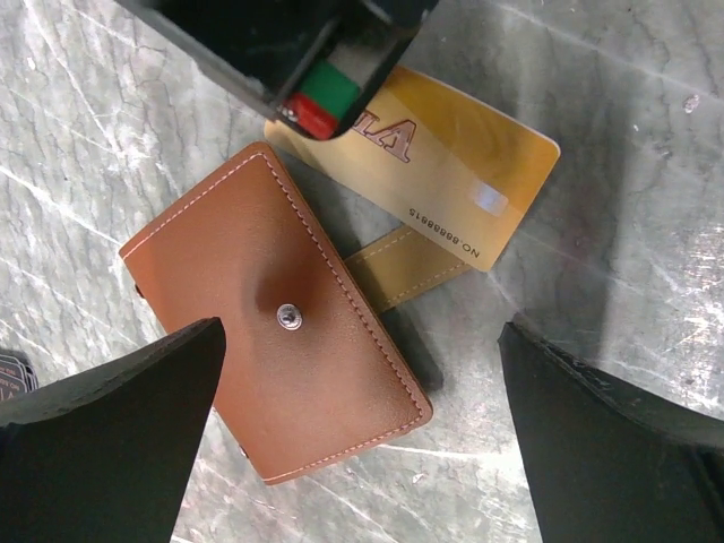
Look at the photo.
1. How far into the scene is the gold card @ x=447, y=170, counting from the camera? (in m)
Looks like 0.133 meters.
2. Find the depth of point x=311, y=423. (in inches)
That's 6.6 inches.
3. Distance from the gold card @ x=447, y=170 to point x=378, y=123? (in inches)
Straight line: 0.9 inches.
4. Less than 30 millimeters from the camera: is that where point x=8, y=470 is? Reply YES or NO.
NO
